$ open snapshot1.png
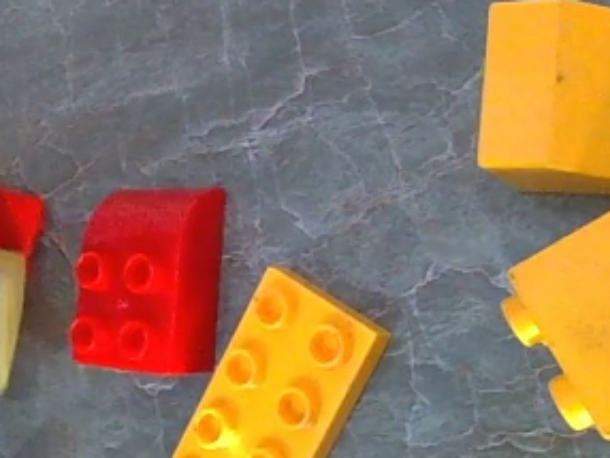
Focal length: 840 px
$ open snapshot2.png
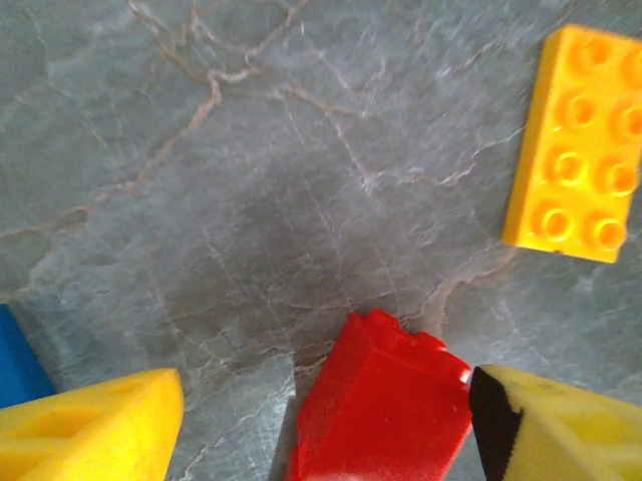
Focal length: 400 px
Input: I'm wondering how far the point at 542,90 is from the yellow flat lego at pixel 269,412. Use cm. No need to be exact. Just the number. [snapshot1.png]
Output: 9
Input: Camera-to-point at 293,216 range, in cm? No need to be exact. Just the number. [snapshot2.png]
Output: 12
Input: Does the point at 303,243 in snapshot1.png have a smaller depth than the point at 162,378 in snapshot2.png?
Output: No.
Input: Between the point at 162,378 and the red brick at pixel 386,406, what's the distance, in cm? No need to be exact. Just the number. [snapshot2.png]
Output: 5
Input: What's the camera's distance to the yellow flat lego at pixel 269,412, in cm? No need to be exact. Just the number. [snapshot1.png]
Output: 19
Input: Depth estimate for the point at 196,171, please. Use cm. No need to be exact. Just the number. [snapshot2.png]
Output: 12
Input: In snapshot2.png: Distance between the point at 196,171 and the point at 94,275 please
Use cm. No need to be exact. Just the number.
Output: 4
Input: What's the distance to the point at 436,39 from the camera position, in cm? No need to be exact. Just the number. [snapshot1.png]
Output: 20
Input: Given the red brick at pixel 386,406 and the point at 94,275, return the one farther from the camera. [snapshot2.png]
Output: point at 94,275
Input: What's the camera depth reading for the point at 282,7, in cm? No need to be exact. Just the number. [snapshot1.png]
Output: 22
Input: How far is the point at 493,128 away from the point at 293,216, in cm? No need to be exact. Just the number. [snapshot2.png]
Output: 7
